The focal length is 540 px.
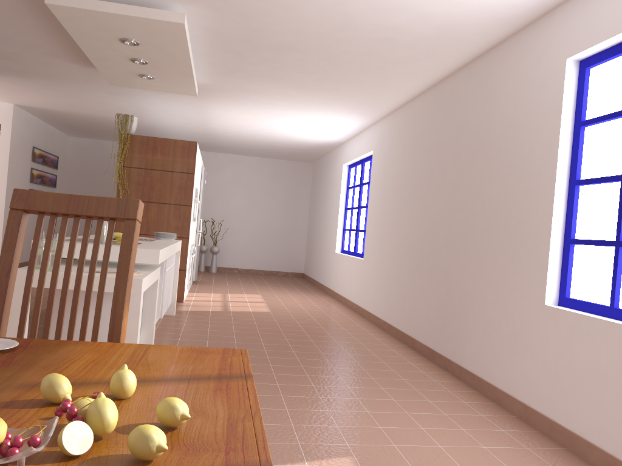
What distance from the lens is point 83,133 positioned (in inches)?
402

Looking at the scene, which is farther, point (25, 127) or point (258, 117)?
point (25, 127)

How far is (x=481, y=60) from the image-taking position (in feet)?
13.7

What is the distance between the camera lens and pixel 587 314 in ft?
9.18

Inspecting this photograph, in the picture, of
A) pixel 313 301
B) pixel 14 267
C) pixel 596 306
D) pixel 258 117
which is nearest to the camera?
pixel 14 267

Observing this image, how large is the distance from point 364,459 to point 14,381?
6.33ft

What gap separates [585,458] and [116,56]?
4.44m

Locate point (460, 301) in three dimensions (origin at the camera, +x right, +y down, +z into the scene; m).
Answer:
(1.16, 0.54, 4.18)

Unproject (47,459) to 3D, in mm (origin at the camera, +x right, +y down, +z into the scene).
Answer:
(-292, 251, 596)

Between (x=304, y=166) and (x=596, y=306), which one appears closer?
(x=596, y=306)

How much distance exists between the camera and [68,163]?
1085 cm

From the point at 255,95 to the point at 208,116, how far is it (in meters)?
1.63

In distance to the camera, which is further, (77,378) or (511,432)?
(511,432)

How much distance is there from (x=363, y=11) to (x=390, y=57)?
0.92m

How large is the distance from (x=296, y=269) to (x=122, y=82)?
6813mm

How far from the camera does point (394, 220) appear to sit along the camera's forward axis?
594 centimetres

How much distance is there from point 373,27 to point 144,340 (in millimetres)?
2856

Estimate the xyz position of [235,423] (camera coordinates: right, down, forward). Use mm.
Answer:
(-105, 267, 756)

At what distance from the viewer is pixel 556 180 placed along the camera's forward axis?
312 centimetres

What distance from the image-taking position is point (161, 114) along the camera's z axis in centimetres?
769

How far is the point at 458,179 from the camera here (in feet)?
14.5

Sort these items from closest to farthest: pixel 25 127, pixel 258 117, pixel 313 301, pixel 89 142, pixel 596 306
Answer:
1. pixel 596 306
2. pixel 258 117
3. pixel 313 301
4. pixel 25 127
5. pixel 89 142

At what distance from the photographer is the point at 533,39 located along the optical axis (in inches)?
137
